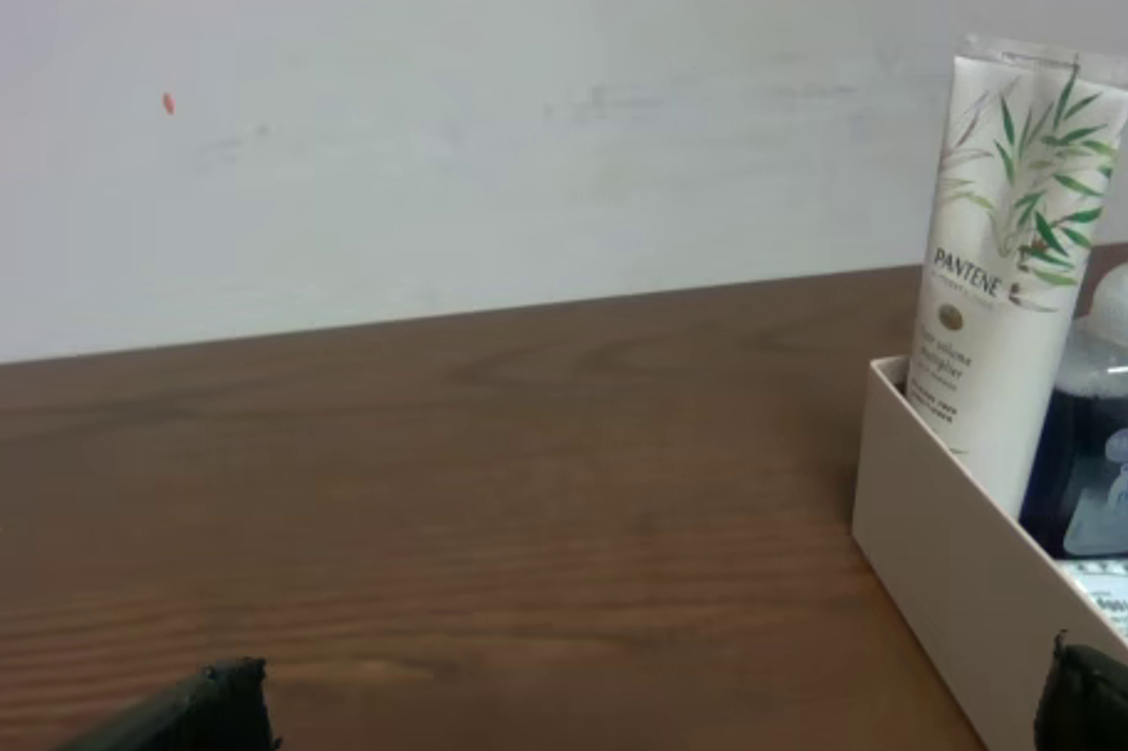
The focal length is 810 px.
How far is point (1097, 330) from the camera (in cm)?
29.6
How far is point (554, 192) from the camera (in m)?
0.575
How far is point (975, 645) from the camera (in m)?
0.269
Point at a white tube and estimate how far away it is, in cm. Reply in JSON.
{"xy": [1042, 97], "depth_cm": 23.4}
